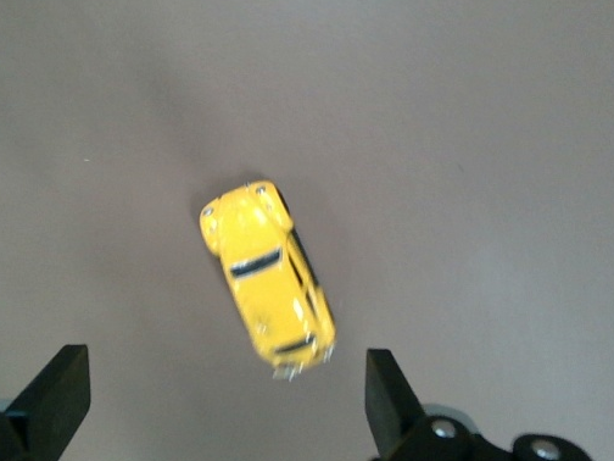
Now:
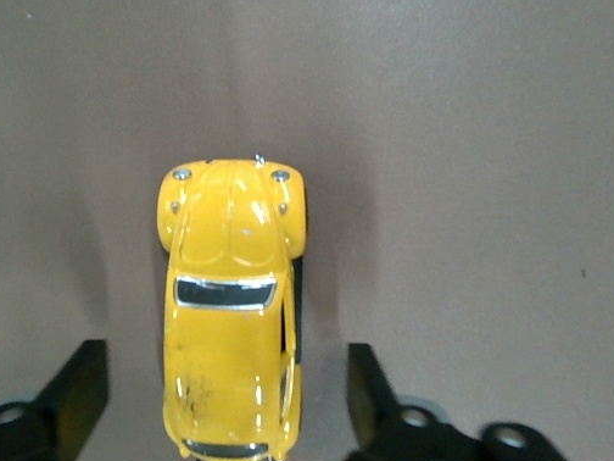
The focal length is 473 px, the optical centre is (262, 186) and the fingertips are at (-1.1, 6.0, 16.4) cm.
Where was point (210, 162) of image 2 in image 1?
[220, 198]
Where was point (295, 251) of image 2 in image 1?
[287, 227]
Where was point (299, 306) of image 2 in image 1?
[305, 256]
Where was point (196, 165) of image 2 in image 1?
[214, 202]
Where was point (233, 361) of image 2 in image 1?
[275, 296]
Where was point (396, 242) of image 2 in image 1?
[344, 199]
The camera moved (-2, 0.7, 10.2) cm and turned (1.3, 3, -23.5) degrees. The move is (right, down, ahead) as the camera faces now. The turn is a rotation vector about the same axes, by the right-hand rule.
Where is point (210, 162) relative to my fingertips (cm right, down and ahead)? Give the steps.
Same point in image 1: (220, 198)
Lens distortion: small
Corrected for the turn = (220, 198) rotated by (-1.3, -3, 23.5) degrees = (192, 186)
Shift in y = 186 - 162 = 24 px
Pixels from centre = 186 - 186 = 0 px
Depth = (focal length × move down - pixels from centre × move ahead) / shift = (473 × 0.7 - 0 × 10.2) / 24 = (331.1 - 0) / 24 = 331.1 / 24 = 13.8 cm
Right of the camera = (x - centre x) × depth / focal length = (210 - 262) × 13.8 / 473 = -1.5 cm
Down from the camera = (y - centre y) × depth / focal length = (162 - 186) × 13.8 / 473 = -0.7 cm
From the fingertips = (right, down, depth) - fingertips = (-1.5, -0.7, 13.8) - (-1.1, 6.0, 16.4) = (-0.4, -6.7, -2.6) cm
If I closed now, would that point be between the fingertips? no
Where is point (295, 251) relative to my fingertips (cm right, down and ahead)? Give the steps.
Same point in image 1: (287, 227)
Lens distortion: small
Corrected for the turn = (287, 227) rotated by (-1.3, -3, 23.5) degrees = (242, 239)
Shift in x = 242 - 295 = -53 px
Pixels from centre = 242 - 262 = -20 px
Depth = (focal length × move right - pixels from centre × move ahead) / shift = (473 × (-2) - (-20) × 10.2) / (-53) = (-946 - (-204)) / (-53) = -742 / (-53) = 14.0 cm
Right of the camera = (x - centre x) × depth / focal length = (295 - 262) × 14.0 / 473 = 1.0 cm
Down from the camera = (y - centre y) × depth / focal length = (251 - 186) × 14.0 / 473 = 1.9 cm
From the fingertips = (right, down, depth) - fingertips = (1.0, 1.9, 14.0) - (-1.1, 6.0, 16.4) = (2.1, -4.1, -2.4) cm
If I closed now, would that point be between the fingertips? no
